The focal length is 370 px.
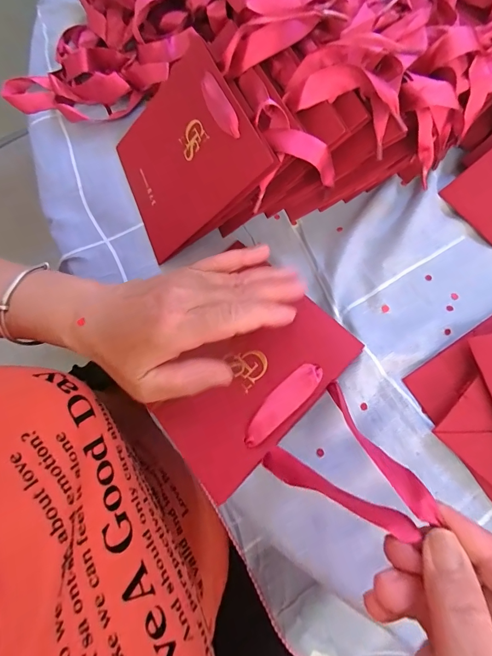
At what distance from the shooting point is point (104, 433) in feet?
0.84

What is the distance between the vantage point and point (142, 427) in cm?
35.0

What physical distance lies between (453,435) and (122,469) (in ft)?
0.73

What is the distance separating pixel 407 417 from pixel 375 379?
0.03 metres

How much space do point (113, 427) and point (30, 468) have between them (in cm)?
5.8

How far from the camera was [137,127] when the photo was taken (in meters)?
0.33

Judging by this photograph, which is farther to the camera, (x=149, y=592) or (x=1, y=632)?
(x=149, y=592)

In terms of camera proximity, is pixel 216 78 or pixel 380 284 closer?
pixel 216 78

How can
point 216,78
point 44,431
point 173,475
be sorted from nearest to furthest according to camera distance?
point 44,431 → point 216,78 → point 173,475

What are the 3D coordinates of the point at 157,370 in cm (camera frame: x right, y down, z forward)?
(-5.4, 2.1, 24.1)

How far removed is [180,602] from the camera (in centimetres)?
25.4

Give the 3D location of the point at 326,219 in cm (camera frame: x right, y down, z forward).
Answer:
(7.4, -10.3, 32.1)

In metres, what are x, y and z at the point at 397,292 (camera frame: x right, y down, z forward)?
(0.126, -0.035, 0.307)

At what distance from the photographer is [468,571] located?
174 mm

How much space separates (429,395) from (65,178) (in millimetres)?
370

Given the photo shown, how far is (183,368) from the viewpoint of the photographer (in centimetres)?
24.1

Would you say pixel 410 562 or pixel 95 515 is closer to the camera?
pixel 410 562

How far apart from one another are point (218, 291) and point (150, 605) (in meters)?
0.17

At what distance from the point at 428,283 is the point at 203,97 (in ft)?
0.79

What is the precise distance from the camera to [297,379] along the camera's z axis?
0.860ft

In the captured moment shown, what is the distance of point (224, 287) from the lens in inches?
9.83

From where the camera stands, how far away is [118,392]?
13.80 inches

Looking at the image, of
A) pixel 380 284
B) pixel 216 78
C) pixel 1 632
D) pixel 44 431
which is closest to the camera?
pixel 1 632
